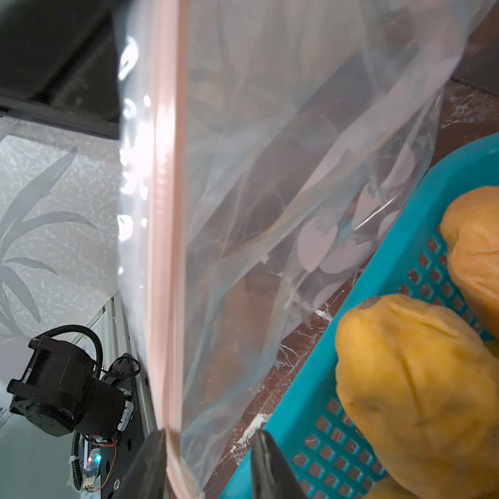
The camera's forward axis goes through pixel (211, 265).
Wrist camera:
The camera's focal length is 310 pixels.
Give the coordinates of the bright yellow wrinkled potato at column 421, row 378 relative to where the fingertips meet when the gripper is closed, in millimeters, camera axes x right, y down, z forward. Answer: (83, -11, 23)
